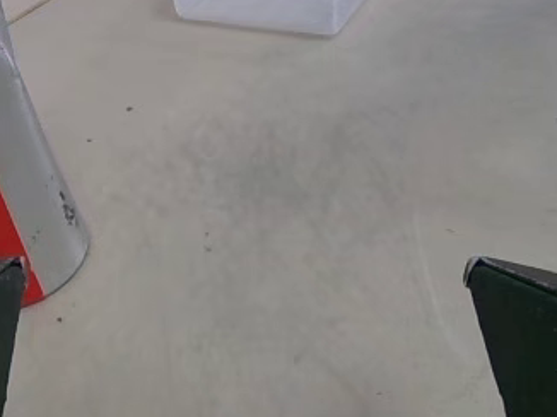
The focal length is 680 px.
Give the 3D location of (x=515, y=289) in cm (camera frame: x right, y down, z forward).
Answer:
(3.1, 1.1, 9.4)

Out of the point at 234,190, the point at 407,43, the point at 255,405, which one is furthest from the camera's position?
the point at 407,43

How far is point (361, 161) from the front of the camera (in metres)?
0.24

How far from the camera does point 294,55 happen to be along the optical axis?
305 millimetres

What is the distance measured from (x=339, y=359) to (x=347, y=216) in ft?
0.19

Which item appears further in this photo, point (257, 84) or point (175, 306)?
point (257, 84)

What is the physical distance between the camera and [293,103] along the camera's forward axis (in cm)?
27.7

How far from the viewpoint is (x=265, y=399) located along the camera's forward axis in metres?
0.17

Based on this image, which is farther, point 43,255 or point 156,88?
point 156,88

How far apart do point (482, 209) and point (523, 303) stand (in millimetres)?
135

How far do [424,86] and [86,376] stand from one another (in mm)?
174

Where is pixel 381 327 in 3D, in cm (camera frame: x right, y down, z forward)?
(2.8, 3.3, 18.9)

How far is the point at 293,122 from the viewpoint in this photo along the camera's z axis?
0.873ft

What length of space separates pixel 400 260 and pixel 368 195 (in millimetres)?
31

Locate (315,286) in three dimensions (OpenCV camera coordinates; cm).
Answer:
(1.1, 2.3, 20.2)

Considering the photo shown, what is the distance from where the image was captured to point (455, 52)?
0.30 metres

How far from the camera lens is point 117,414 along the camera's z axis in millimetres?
172

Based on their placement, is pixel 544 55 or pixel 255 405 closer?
pixel 255 405

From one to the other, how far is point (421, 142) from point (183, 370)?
0.12m

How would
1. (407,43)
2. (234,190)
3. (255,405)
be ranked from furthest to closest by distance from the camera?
(407,43) → (234,190) → (255,405)

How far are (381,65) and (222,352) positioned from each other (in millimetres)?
157

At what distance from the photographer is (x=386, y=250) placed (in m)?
0.21

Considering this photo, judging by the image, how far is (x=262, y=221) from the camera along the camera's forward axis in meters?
0.23
